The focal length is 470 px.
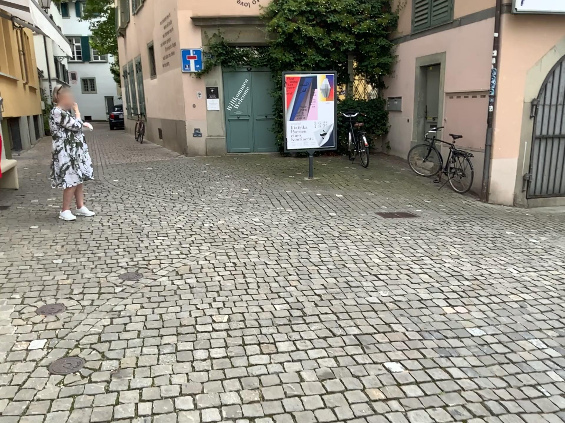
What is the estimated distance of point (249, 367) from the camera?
8.52 feet

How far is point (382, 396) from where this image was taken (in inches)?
93.1

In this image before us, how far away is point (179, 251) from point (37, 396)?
230 cm

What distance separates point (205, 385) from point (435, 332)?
5.12 ft

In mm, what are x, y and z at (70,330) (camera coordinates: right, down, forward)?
(-1303, 748, 2953)

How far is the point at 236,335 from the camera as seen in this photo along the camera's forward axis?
2955mm

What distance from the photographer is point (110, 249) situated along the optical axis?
4547 millimetres

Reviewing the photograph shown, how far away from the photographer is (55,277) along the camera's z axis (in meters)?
3.80

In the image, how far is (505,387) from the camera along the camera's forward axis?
8.26ft

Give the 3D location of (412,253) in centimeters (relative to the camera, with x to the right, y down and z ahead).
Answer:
(136, 42, 472)

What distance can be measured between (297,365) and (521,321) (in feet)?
5.76

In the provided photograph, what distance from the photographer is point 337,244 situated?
490 cm

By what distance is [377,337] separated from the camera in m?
2.99

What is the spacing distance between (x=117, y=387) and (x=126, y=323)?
0.72m

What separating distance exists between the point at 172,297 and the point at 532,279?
3082 mm

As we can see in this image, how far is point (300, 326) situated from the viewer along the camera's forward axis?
3098mm

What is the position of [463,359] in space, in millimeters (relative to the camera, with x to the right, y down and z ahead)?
(1102, 876, 2785)
